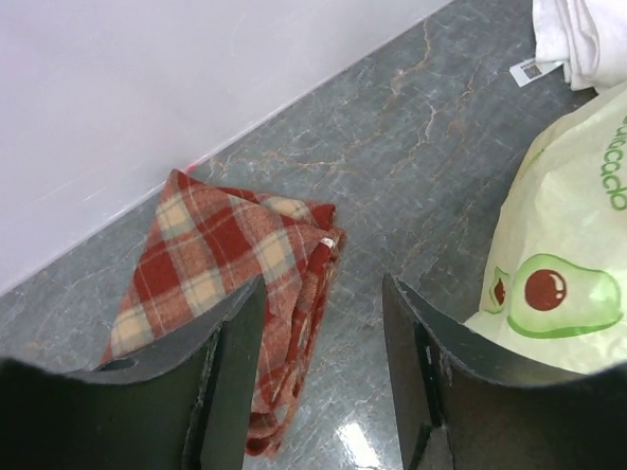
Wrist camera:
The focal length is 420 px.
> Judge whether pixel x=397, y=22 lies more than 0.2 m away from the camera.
yes
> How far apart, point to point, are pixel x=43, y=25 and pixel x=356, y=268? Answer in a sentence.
The distance separating pixel x=43, y=25 and pixel x=356, y=268 is roughly 0.329 m.
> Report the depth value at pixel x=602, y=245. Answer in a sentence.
The camera sees pixel x=602, y=245 at a depth of 0.219 m.
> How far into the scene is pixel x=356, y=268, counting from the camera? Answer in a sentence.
In this image, the depth of pixel x=356, y=268 is roughly 0.433 m.
